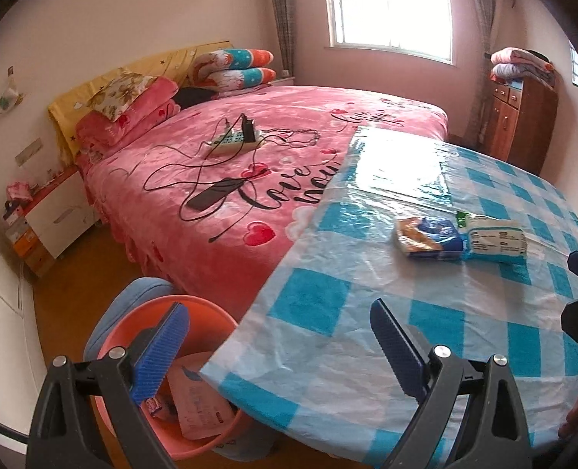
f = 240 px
1. Which is further into the scene, the power strip @ 237,140 or the point at 478,199?
a. the power strip @ 237,140
b. the point at 478,199
a
2. Find the depth of the orange bin @ 202,306.
a. 45.4 centimeters
b. 16.6 centimeters
c. 27.5 centimeters
c
3. If I drew a straight line from the orange bin @ 202,306 to the blue stool @ 145,291, how long would it be?
a. 8.8 centimeters
b. 15.2 centimeters
b
